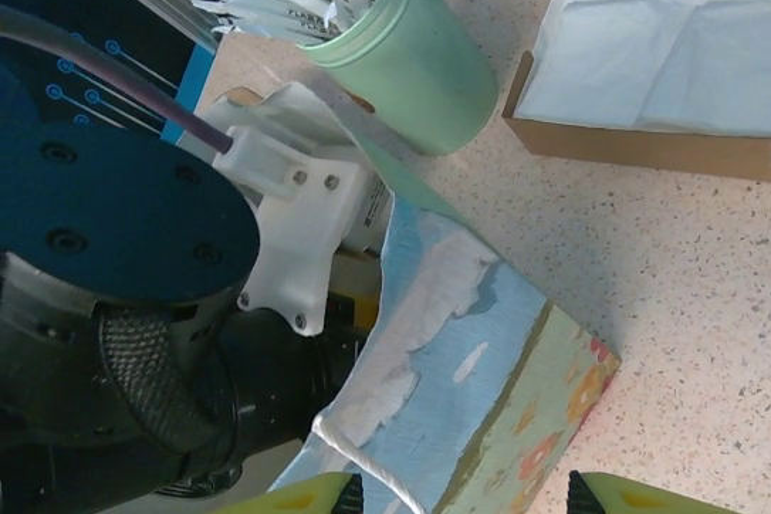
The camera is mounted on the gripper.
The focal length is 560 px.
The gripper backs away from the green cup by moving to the right.
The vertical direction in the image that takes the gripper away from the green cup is down.
